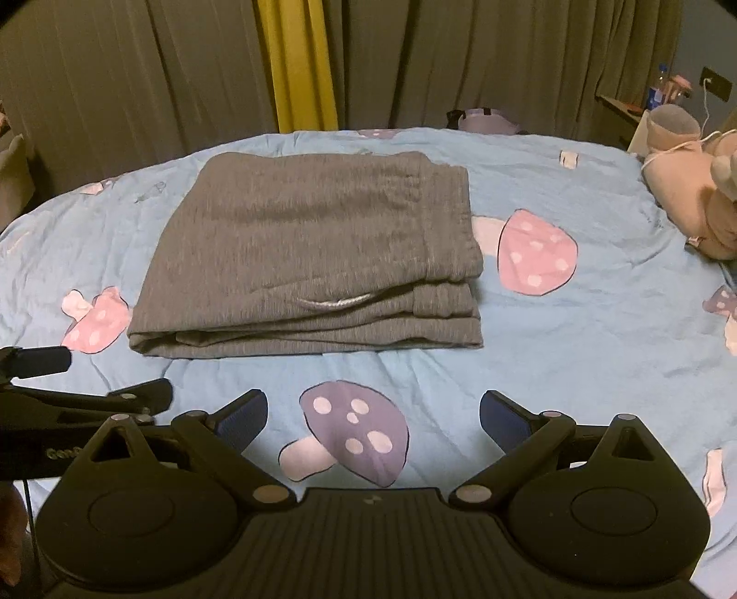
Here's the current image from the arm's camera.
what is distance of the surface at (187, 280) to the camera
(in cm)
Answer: about 29.7 cm
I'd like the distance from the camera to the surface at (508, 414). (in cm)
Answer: about 10.6 cm
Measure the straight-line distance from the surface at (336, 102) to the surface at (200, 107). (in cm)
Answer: about 53.0 cm
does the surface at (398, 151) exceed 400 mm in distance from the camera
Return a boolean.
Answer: true
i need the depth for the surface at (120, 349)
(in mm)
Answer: about 306 mm
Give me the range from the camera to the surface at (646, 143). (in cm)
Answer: about 70.5 cm
